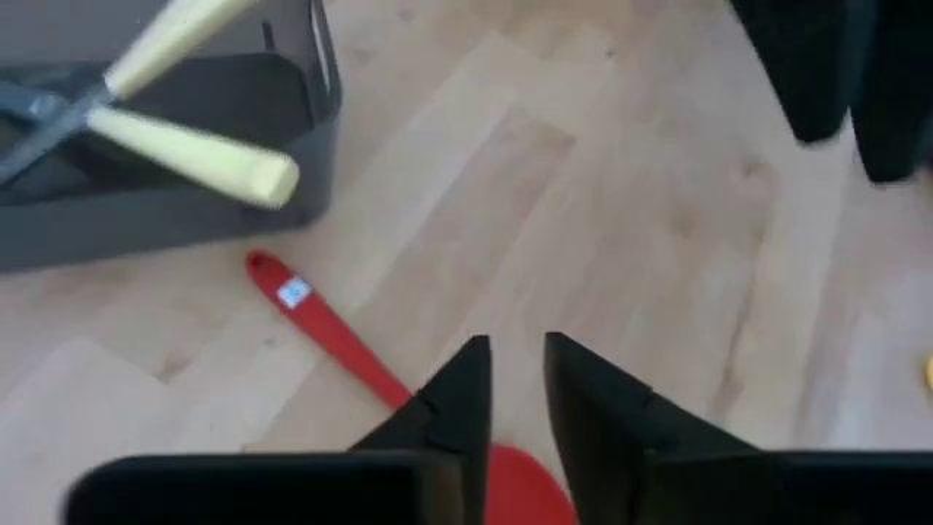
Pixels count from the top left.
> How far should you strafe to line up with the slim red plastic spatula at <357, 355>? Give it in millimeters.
62 millimeters left
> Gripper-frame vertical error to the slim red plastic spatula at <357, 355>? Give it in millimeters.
57 millimeters down
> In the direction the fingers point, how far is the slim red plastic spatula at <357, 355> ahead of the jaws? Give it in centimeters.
9.4 centimeters
